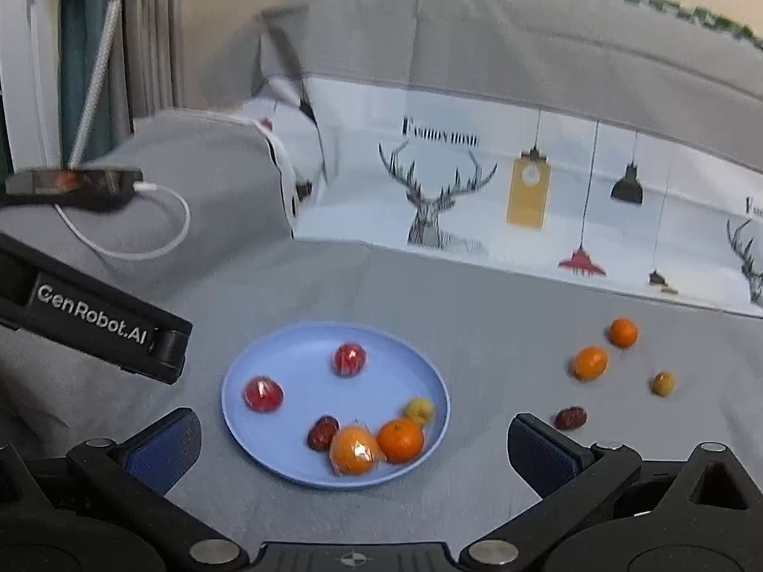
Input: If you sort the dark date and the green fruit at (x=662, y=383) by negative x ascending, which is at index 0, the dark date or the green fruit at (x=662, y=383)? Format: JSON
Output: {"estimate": "the green fruit"}
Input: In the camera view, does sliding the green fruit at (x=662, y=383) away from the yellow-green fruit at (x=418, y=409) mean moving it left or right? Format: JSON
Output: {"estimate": "right"}
